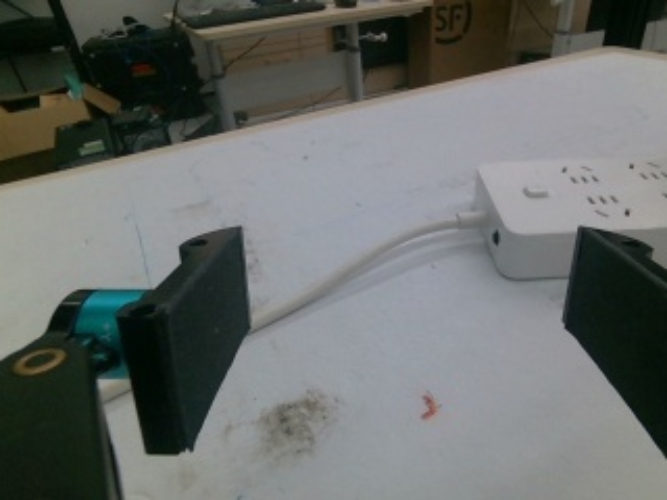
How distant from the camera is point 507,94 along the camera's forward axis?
1.624ft

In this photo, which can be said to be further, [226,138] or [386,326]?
[226,138]

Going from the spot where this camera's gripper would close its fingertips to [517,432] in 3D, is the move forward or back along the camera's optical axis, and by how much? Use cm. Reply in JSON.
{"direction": "forward", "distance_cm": 5.4}

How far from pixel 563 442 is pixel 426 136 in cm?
31.0

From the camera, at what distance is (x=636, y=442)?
6.17 inches

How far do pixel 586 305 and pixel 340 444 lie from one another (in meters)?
0.111

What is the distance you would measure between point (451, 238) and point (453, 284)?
0.147ft

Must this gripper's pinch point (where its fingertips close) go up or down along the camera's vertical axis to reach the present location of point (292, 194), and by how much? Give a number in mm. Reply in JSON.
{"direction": "up", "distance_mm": 49}

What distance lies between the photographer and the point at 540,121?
42.0cm

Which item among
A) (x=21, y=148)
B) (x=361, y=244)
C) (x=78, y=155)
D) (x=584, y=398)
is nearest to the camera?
(x=584, y=398)

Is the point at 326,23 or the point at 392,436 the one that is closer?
the point at 392,436

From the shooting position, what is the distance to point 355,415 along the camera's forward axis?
0.182 metres

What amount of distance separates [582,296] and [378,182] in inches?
10.13

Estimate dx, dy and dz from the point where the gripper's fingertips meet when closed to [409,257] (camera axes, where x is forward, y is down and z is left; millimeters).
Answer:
(153, -3, -27)

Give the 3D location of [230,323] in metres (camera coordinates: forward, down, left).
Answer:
(0.095, 0.015, 0.021)

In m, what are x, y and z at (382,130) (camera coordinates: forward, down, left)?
(0.438, -0.117, -0.048)

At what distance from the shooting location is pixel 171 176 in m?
0.397

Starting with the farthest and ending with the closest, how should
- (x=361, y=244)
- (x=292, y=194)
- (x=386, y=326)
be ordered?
(x=292, y=194) > (x=361, y=244) > (x=386, y=326)

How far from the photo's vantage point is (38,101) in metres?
2.268

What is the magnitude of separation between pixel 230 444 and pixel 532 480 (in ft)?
0.368

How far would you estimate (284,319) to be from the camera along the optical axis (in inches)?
9.18

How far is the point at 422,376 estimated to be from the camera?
19.4cm

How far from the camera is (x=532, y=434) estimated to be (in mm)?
165

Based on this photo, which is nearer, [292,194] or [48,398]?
[48,398]

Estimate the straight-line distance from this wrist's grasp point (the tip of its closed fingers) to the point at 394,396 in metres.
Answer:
0.092

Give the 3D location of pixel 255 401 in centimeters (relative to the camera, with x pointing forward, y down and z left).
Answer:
(19.4, 6.4, 3.3)

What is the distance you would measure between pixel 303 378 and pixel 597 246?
0.141 m
